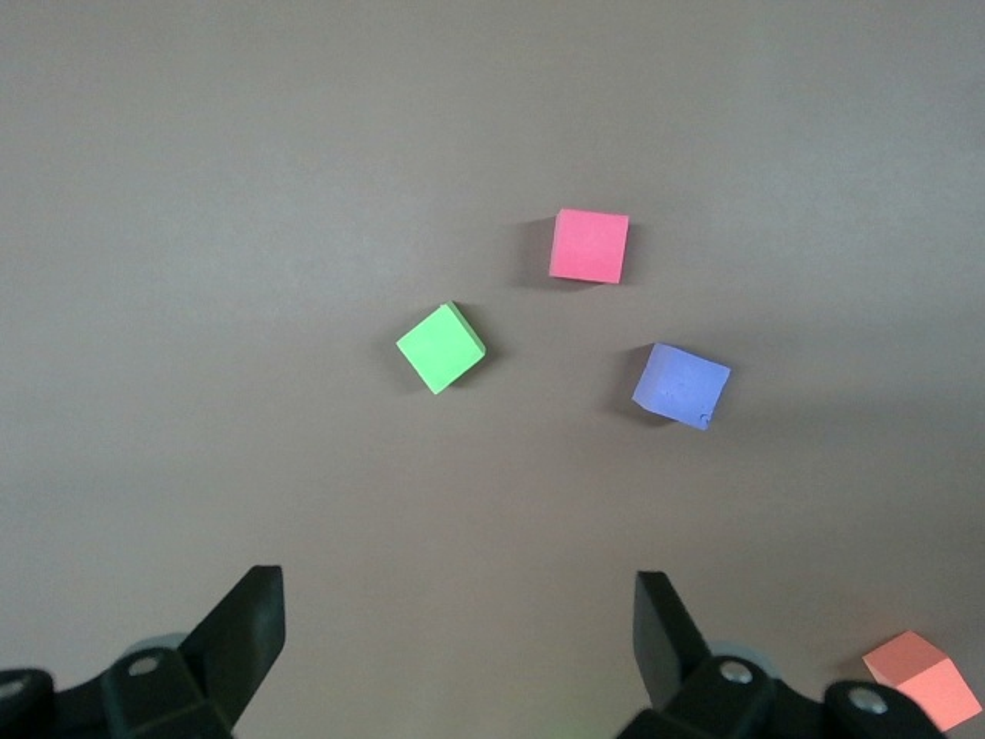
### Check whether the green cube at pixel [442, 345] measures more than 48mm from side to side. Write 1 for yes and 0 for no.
1

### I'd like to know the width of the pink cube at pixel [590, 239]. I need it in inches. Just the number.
2.4

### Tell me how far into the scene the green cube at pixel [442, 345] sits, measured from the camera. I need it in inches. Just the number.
21.5

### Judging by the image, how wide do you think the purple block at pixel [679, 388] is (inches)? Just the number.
2.8

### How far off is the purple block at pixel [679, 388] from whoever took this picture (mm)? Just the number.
545

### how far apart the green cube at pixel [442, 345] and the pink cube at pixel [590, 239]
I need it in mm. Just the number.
163

